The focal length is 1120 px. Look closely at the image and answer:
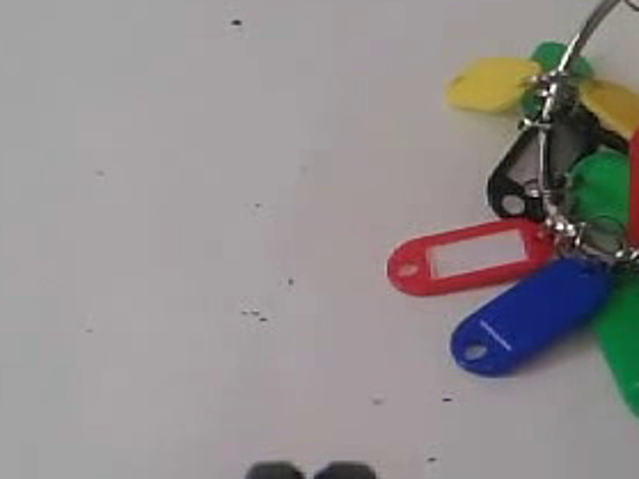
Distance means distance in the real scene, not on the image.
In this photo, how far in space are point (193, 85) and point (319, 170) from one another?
7.5cm

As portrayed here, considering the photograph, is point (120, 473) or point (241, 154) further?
point (241, 154)

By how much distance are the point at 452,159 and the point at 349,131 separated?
40mm

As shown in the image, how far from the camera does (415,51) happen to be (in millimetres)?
414

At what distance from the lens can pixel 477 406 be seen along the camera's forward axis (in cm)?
29.4

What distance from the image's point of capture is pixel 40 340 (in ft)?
1.101

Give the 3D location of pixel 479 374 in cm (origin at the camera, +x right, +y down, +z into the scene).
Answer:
(4.3, 3.6, 30.2)

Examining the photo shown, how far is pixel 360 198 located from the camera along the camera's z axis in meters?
0.360

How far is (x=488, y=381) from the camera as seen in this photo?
30.0cm

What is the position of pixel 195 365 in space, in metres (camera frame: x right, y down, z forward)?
(-0.035, 0.036, 0.319)

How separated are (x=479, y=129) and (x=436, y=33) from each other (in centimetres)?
6.0

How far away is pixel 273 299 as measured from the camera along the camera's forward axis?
333mm

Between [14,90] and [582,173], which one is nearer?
[582,173]

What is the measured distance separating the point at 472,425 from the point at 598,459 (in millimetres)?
32

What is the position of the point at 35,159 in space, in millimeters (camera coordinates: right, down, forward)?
(-102, -29, 402)

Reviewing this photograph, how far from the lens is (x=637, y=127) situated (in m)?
0.326

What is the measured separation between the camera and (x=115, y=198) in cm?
37.9

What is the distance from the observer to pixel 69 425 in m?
0.309

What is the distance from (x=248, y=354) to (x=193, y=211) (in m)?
0.068

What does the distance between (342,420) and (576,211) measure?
0.310ft
